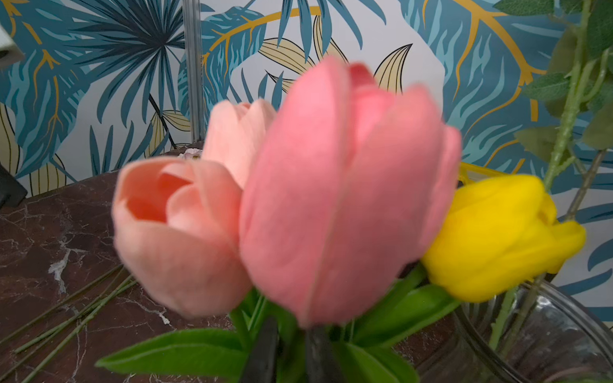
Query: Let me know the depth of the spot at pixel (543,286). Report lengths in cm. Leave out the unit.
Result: 21
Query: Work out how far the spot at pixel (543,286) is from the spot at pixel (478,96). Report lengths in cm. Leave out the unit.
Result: 36
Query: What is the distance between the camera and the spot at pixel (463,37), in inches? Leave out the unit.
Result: 18
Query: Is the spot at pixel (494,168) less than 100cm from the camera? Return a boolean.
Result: true
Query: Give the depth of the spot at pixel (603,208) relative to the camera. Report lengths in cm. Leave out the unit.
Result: 44
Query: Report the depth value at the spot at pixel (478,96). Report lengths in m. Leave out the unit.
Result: 0.47
